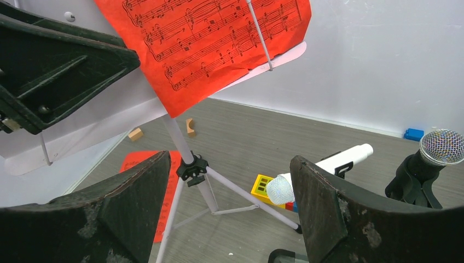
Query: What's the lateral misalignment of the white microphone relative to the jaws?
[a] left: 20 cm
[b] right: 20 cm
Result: b
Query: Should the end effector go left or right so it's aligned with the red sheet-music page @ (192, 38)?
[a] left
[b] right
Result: a
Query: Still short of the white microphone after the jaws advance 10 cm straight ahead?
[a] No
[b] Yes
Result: b
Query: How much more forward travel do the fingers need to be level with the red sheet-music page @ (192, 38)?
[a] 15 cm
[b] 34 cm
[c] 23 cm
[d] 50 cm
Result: a
